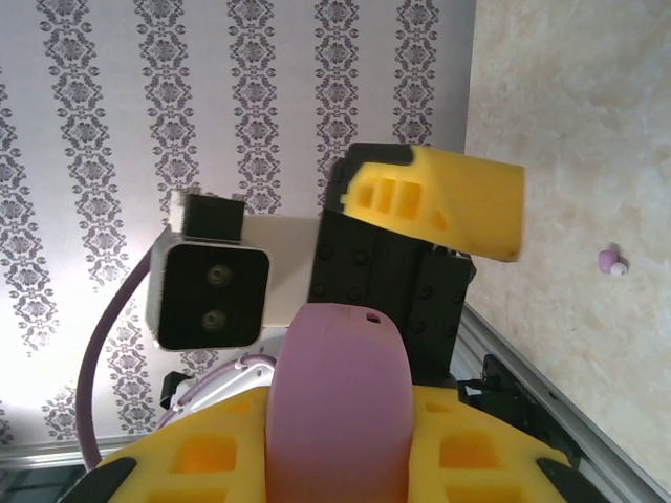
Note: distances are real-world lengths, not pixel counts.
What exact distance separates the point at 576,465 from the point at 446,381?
0.387ft

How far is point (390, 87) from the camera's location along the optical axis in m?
0.70

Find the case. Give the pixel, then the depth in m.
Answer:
(336, 409), 0.076 m

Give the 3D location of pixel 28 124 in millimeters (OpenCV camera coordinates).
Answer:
(-482, -207, 640)

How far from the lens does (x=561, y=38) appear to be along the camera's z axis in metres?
0.43

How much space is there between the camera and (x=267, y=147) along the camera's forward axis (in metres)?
0.70

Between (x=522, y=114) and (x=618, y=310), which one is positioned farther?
(x=522, y=114)

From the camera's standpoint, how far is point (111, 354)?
0.78 metres

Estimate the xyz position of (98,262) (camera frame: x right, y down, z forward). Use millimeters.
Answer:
(-418, 12, 721)

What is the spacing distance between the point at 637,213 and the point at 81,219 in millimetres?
772

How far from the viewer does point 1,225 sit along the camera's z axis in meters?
0.68

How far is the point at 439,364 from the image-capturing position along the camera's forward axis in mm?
180

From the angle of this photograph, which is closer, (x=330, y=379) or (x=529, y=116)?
(x=330, y=379)

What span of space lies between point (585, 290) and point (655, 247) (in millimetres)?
92

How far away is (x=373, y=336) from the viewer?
0.09 meters

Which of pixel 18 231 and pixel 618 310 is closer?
pixel 618 310

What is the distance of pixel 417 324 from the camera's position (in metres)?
0.17

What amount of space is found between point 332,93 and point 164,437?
2.264ft
